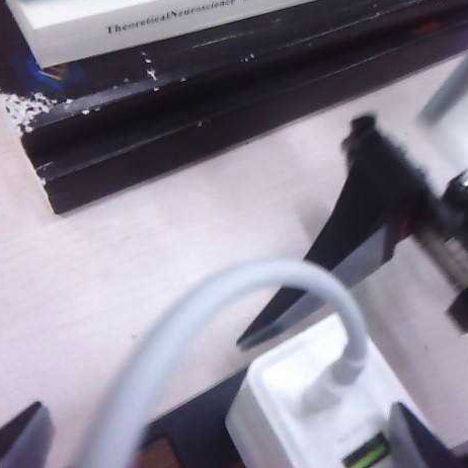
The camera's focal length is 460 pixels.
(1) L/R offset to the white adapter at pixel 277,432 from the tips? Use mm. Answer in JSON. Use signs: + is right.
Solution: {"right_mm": 13}
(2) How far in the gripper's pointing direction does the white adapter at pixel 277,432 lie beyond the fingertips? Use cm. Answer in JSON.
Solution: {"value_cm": 0.5}
